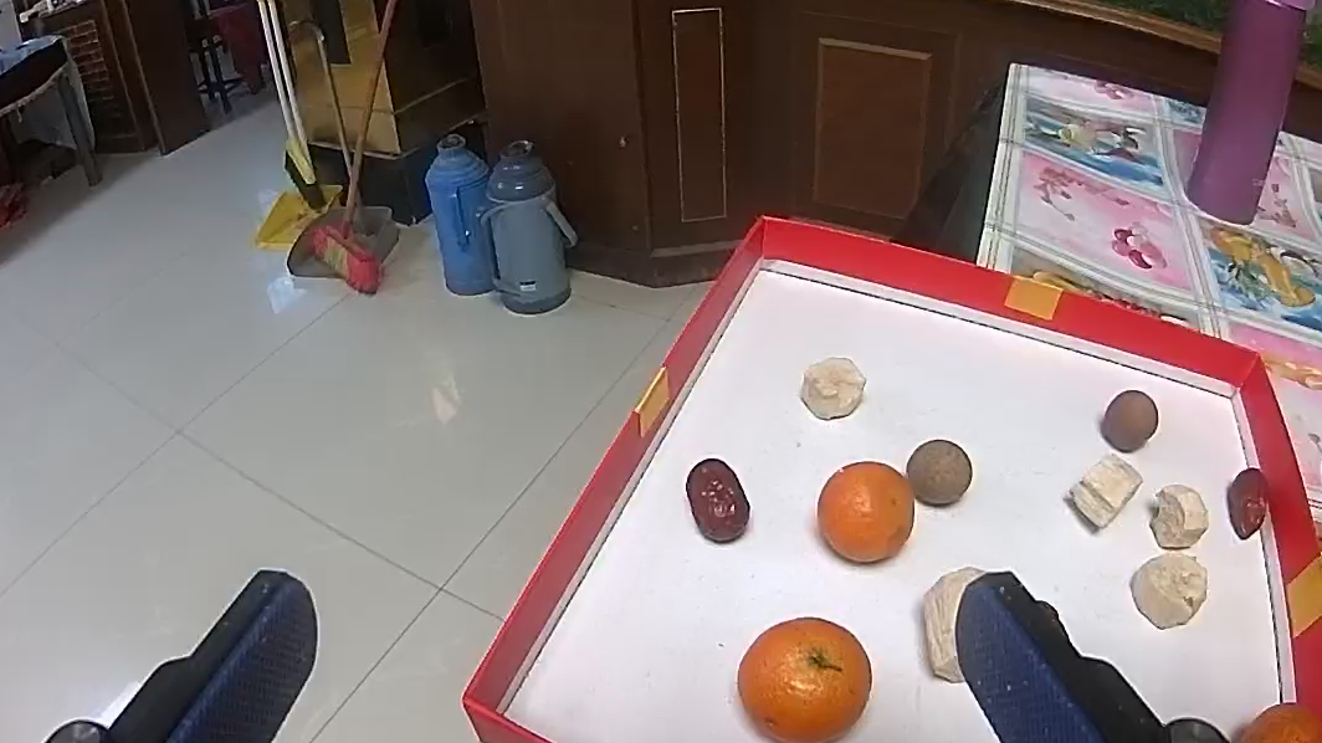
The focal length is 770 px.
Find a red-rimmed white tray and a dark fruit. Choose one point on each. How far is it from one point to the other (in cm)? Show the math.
Red-rimmed white tray: at (606, 676), depth ≈ 20.6 cm
Dark fruit: at (717, 497), depth ≈ 23.8 cm
Difference in the image plane ≈ 5.8 cm
Depth difference = 23.8 - 20.6 = 3.2 cm
Distance = √(difference in the image plane² + depth difference²) = √(5.8² + 3.2²) = 6.6 cm
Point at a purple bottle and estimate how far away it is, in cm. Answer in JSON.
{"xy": [1255, 98], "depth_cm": 38.4}
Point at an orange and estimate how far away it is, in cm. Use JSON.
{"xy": [806, 676], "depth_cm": 17.4}
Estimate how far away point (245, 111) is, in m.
3.263
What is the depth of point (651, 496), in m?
0.257
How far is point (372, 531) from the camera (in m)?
1.252
